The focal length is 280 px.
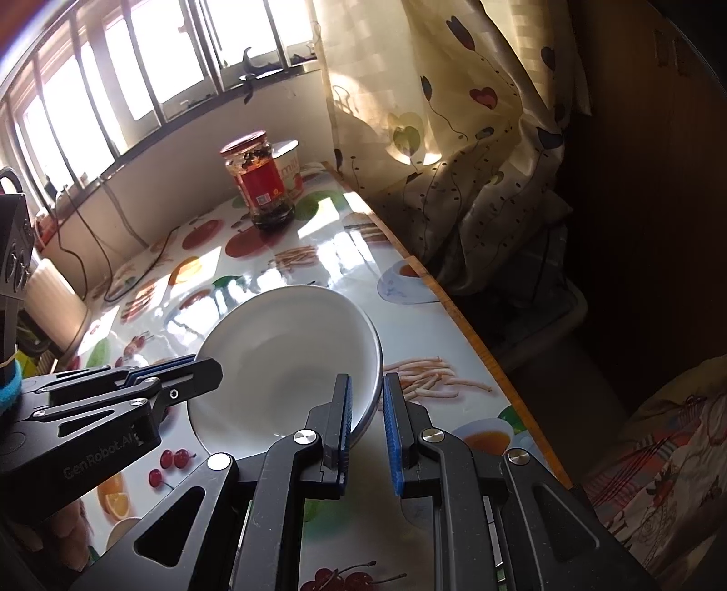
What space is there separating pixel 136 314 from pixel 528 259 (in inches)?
27.73

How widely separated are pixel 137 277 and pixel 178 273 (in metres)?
0.16

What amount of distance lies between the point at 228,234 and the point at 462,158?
15.60 inches

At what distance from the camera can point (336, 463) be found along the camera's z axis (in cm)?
7.1

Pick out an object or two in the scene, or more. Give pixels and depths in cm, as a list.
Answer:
- curtain (455, 137): 36.7 cm

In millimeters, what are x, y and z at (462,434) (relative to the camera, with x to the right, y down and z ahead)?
(63, 79, 157)

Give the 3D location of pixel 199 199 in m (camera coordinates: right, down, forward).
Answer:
(-0.363, -0.243, 0.510)

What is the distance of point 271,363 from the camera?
0.551 feet

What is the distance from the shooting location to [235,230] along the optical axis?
40.7cm

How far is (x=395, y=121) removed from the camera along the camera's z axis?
35.7 cm

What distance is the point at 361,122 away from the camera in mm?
399

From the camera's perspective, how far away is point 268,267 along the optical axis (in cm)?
31.2

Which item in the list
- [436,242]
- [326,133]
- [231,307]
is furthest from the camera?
[326,133]

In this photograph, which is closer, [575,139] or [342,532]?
[342,532]

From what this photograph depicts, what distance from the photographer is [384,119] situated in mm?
369

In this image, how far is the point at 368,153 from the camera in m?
0.43

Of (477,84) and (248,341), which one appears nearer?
(248,341)

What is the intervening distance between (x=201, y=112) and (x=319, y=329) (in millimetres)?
556
